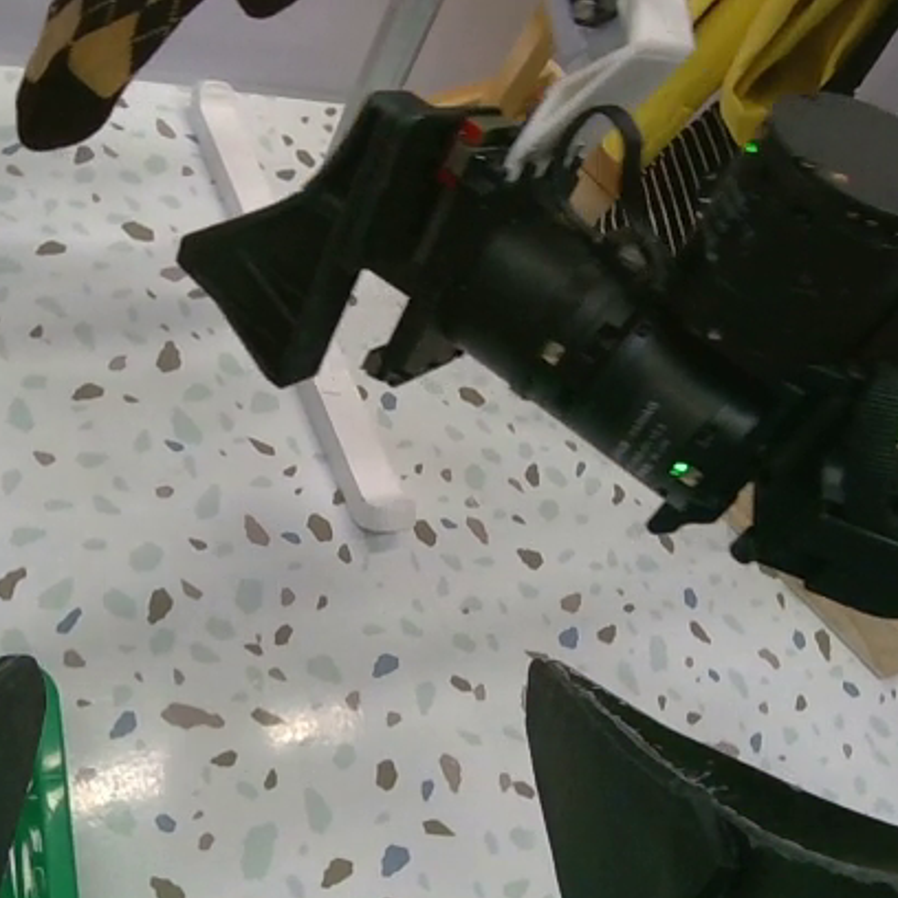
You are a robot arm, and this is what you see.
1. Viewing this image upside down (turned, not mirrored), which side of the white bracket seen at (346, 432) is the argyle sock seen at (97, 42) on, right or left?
right
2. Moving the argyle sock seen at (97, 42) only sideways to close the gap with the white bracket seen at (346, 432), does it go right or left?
right
